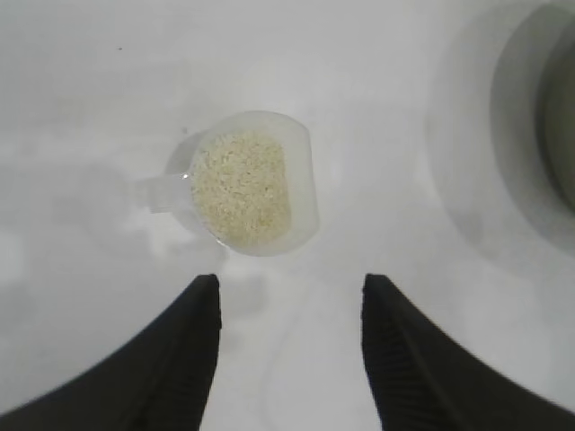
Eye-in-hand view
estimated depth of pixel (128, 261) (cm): 27
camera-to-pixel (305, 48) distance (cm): 31
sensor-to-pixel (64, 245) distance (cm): 26
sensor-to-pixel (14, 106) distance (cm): 26
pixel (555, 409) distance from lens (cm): 7
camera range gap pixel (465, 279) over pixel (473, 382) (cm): 26
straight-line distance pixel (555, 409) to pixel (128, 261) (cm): 24
